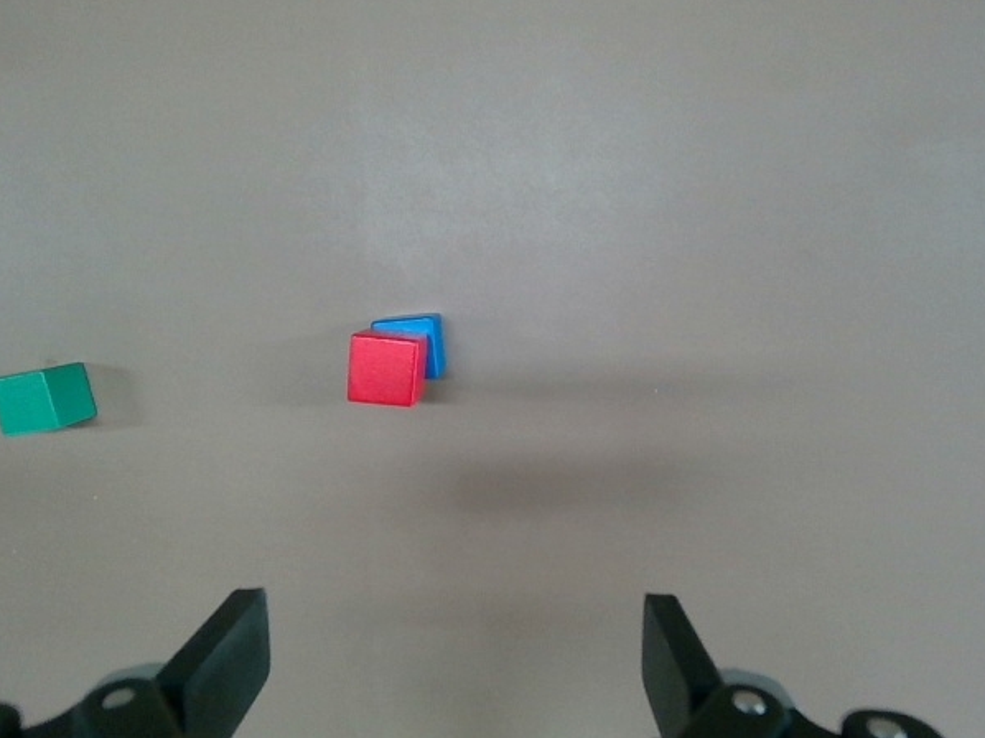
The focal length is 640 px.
the blue block at column 420, row 325 horizontal side vs hand	left
gripper-frame vertical shift to the red block at column 386, row 371 (centimetres)	up by 2.8
the red block at column 386, row 371 L/R	left
range to the red block at column 386, row 371 (centimetres)	45.4
